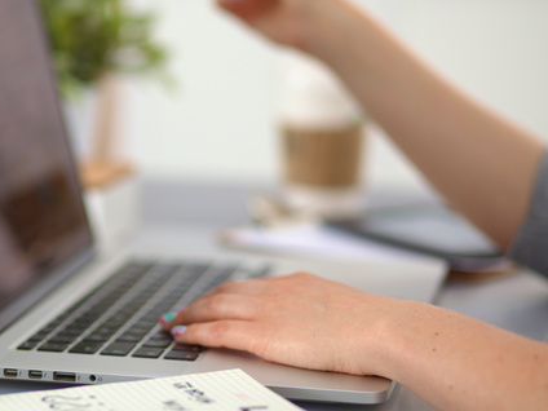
Query: Find the distance between the spot at [353, 312] and the camera.
Result: 76.4 cm.
Query: Find the distance between the laptop keyboard at [132, 313] and the camera.
Result: 83.7 cm.
Query: Find the distance between the spot at [128, 191] and the camera.
Result: 112.6 cm.
Query: Find the distance between the spot at [314, 107] and the camera.
Result: 113.9 cm.
Query: Find the distance between the spot at [45, 206] and the camera.
Result: 94.0 cm.
Query: What's the length of the vector from the spot at [45, 206] to the spot at [353, 312]?
Result: 26.4 cm.
Query: Q: distance between the laptop keyboard at [132, 313] and the spot at [314, 107]?
Result: 36.3 cm.
